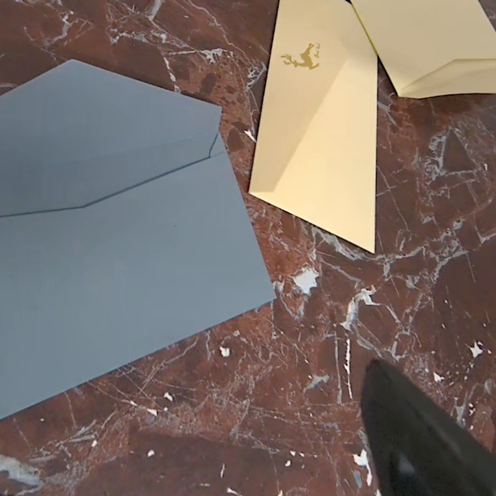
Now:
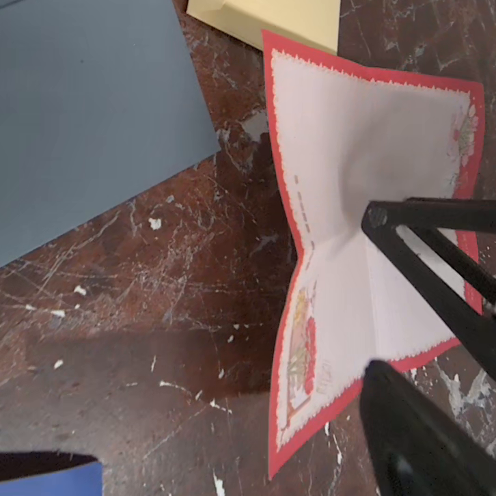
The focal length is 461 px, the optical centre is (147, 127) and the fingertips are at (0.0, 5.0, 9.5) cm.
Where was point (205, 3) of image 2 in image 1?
[262, 186]
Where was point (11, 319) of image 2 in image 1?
[120, 410]
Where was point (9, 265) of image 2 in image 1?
[121, 368]
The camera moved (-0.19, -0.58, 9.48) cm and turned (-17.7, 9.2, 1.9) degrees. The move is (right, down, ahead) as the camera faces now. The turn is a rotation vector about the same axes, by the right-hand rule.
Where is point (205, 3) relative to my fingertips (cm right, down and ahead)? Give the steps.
Match in image 1: (262, 186)
Lens distortion: small, but non-square pixels can throw off triangulation
Depth: about 22.2 cm
Right of the camera: about 2.8 cm
Down from the camera: about -5.6 cm
Offset = (right, down, depth) - fingertips = (2.8, -5.6, 22.2) - (0.0, 5.0, 9.5) = (2.8, -10.6, 12.7) cm
Is that point where the fingertips would close? no
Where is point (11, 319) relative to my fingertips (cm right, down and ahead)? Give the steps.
Match in image 1: (120, 410)
Lens distortion: small, but non-square pixels can throw off triangulation
Depth: about 16.7 cm
Right of the camera: about -5.0 cm
Down from the camera: about 6.5 cm
Offset = (right, down, depth) - fingertips = (-5.0, 6.5, 16.7) - (0.0, 5.0, 9.5) = (-5.0, 1.5, 7.2) cm
Is that point where the fingertips would close? no
